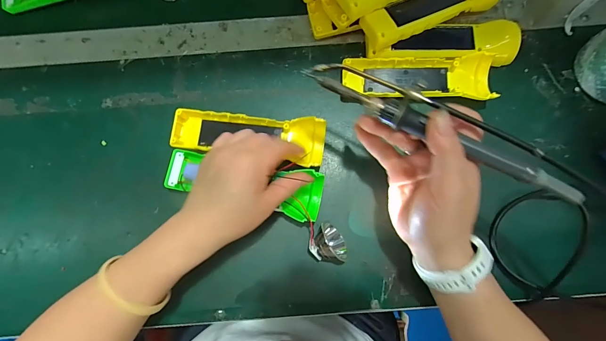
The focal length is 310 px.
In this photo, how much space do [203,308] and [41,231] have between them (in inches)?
7.70

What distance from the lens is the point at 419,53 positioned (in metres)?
0.345

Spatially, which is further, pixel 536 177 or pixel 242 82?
pixel 242 82

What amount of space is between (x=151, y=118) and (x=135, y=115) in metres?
0.020

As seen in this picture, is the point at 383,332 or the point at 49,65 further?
the point at 383,332

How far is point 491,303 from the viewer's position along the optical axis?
256 millimetres

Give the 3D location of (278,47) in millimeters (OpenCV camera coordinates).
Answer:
(-28, -144, 367)

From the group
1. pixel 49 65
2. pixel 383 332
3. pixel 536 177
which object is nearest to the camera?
pixel 536 177

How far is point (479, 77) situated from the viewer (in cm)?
35.3

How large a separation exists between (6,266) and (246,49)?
0.351 metres

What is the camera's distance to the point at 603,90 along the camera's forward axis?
0.338m

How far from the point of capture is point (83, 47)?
1.214ft

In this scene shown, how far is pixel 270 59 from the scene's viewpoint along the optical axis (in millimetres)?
366

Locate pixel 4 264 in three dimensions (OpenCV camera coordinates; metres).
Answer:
(-0.317, 0.100, 0.332)

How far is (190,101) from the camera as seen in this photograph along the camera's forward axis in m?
0.362

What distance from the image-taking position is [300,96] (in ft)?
1.181

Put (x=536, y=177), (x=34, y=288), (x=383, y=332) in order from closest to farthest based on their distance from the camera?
1. (x=536, y=177)
2. (x=34, y=288)
3. (x=383, y=332)

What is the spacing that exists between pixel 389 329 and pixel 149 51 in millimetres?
488

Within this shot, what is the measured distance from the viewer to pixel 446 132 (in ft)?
0.712

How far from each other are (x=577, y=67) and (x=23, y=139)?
0.630 metres

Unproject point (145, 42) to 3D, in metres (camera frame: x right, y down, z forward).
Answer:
(-0.186, -0.152, 0.371)

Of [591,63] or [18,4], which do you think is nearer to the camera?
[591,63]

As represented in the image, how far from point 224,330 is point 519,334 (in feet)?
1.045
